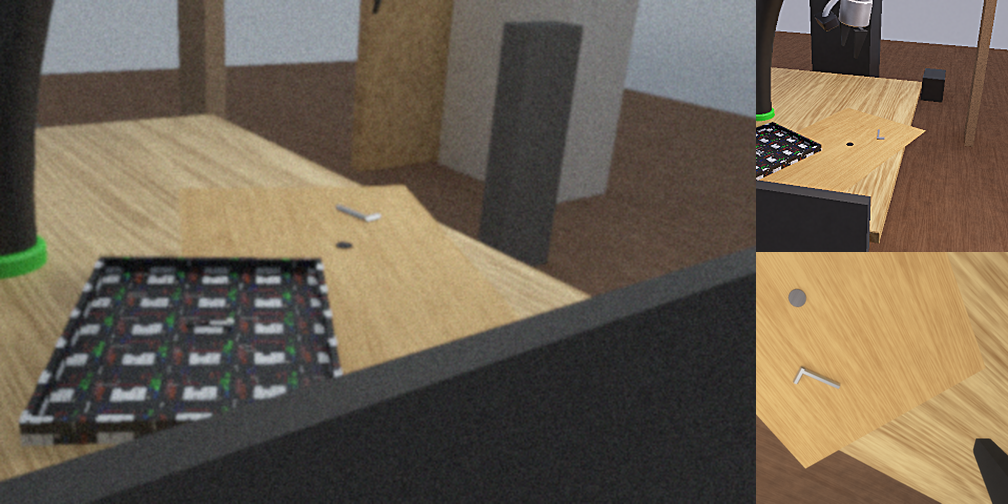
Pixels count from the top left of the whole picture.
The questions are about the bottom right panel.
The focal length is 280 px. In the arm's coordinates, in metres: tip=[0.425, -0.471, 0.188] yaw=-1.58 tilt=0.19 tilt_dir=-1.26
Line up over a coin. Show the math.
Coin: pixel (797, 298)
Spot straight below the gripper: (818, 303)
Gap right in the image ≈ -0.024 m
Gap up in the image ≈ 0.008 m
Image right, in the arm's axes = (cos(yaw), sin(yaw)) = (cos(-1.58), sin(-1.58)) = (-0.009, -1.000)
Image up, in the arm's axes = (-sin(yaw), cos(yaw)) = (1.000, -0.009)
Move = gap right × image right + gap up × image up = -0.024 × (-0.009, -1.000) + 0.008 × (1.000, -0.009) = (0.008, 0.024) m
New position = tip + move = (0.425, -0.471) + (0.008, 0.024) = (0.433, -0.447) m
Distance to move = √(0.008² + 0.024²) = 0.025 m
Already lined up (within 0.02 m)? 0.025 ≥ 0.02, so no
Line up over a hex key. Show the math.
Hex key: pixel (815, 376)
Spot straight below the gripper: (818, 303)
Gap right in the image ≈ -0.010 m
Gap up in the image ≈ -0.093 m
Image right, in the arm's axes = (cos(yaw), sin(yaw)) = (cos(-1.58), sin(-1.58)) = (-0.009, -1.000)
Image up, in the arm's axes = (-sin(yaw), cos(yaw)) = (1.000, -0.009)
Move = gap right × image right + gap up × image up = -0.010 × (-0.009, -1.000) + (-0.093) × (1.000, -0.009) = (-0.093, 0.011) m
New position = tip + move = (0.425, -0.471) + (-0.093, 0.011) = (0.332, -0.460) m
Distance to move = √((-0.093)² + 0.011²) = 0.094 m
Already lined up (within 0.02 m)? 0.094 ≥ 0.02, so no
